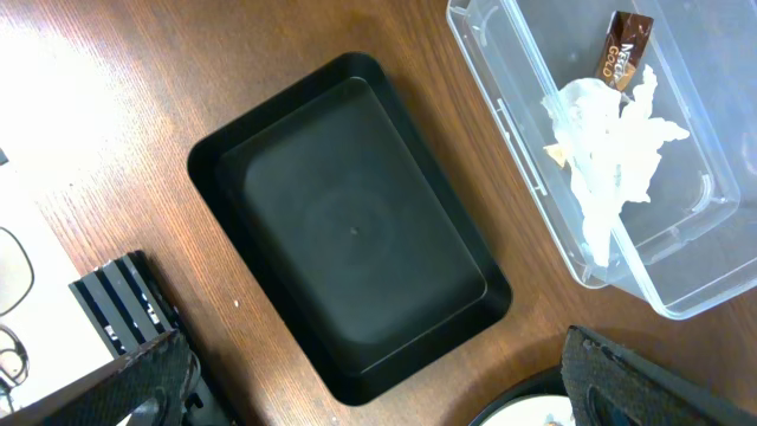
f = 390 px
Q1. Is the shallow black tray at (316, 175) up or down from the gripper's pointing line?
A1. Down.

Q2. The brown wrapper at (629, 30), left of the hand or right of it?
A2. Right.

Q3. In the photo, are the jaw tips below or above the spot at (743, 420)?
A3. Above.

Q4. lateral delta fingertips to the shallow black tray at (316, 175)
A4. Left by 2.3in.

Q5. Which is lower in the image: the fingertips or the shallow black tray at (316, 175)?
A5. The fingertips.

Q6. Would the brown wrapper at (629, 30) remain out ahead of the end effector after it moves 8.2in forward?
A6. Yes.

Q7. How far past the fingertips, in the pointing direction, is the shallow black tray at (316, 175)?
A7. 10.6in.

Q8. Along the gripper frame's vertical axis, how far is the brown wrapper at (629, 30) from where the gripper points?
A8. Up by 2.8in.

